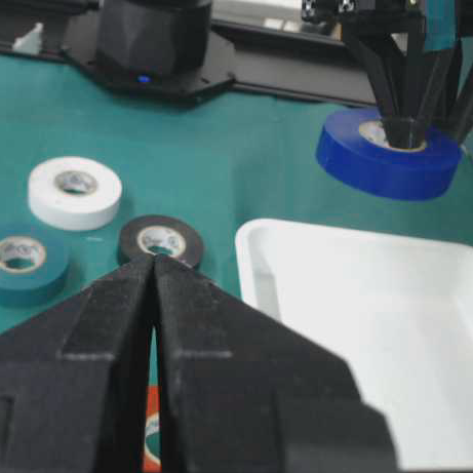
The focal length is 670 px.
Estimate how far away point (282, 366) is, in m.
0.067
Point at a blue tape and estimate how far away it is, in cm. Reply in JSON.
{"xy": [388, 154], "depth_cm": 34.6}
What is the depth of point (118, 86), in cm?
69.8
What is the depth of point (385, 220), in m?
0.610
